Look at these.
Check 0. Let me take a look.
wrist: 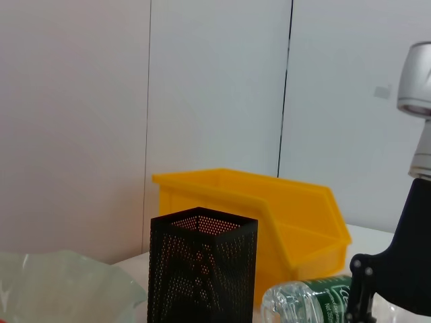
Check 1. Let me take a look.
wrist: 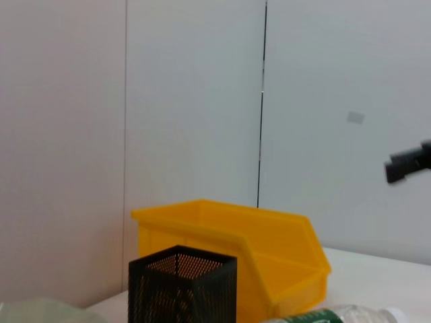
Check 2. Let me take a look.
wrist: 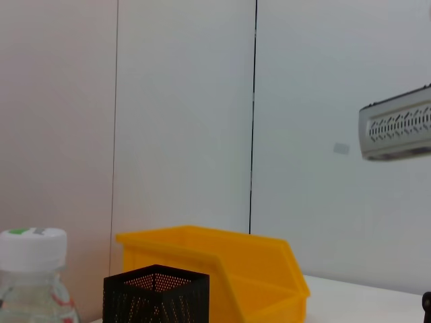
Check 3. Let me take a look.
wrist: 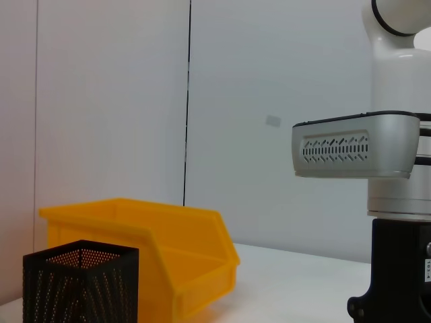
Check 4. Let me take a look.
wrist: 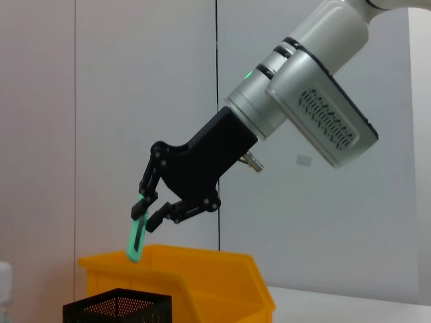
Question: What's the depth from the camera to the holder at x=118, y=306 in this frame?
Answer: 421 millimetres

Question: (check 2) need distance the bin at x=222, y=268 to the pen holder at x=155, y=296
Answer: 108 millimetres

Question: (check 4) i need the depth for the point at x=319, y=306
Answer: 712 millimetres

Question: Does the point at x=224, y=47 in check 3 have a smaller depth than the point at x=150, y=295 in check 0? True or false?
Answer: false

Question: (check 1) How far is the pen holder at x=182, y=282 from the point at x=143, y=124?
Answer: 328 millimetres

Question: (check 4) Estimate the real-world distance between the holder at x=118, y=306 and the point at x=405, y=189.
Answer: 567 millimetres

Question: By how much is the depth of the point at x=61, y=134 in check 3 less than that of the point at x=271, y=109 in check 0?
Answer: 254 millimetres

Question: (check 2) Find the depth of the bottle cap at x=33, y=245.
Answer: 193 millimetres

